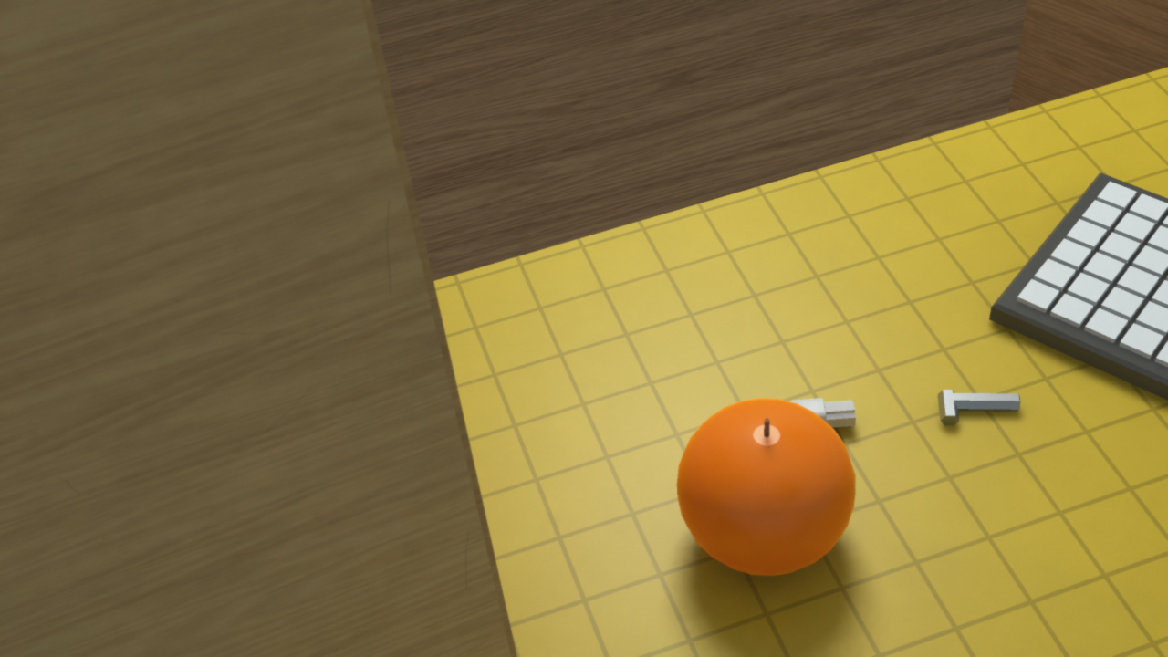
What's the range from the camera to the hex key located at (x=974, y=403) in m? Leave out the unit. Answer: 0.720
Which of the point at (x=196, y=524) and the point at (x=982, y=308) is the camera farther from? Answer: point at (x=982, y=308)
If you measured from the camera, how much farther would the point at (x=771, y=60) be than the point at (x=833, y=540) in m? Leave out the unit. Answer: 1.722
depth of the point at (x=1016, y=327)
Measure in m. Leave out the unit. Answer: 0.754
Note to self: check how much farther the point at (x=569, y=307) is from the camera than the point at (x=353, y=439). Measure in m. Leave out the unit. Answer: 0.329
